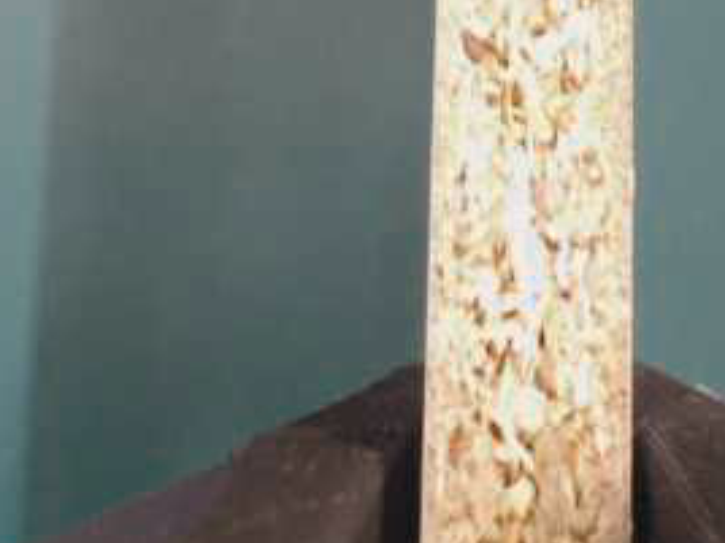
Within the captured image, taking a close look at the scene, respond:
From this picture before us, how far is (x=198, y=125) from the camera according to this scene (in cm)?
18.3

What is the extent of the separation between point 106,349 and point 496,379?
50 millimetres

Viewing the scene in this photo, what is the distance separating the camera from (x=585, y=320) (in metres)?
0.145

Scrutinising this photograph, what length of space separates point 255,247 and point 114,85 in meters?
0.023

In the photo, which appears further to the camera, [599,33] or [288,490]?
[599,33]

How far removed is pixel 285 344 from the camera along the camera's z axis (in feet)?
0.581

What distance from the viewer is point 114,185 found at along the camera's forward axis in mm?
182

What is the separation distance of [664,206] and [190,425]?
2.13 inches

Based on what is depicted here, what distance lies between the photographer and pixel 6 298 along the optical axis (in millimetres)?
179

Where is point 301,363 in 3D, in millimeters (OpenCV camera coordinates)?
(-6, 9, 177)

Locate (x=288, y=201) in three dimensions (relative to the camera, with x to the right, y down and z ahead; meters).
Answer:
(-0.008, -0.007, 0.181)

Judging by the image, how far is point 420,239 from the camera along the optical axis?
0.179m

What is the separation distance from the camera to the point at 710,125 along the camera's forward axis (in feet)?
0.596

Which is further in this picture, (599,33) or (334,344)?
(334,344)

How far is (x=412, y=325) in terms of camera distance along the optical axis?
177 mm

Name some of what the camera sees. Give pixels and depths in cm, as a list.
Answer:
- board (536,120): 14.9 cm

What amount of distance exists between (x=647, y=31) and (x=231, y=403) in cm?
6.0

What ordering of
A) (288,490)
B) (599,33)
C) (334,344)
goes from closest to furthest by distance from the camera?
(288,490) → (599,33) → (334,344)
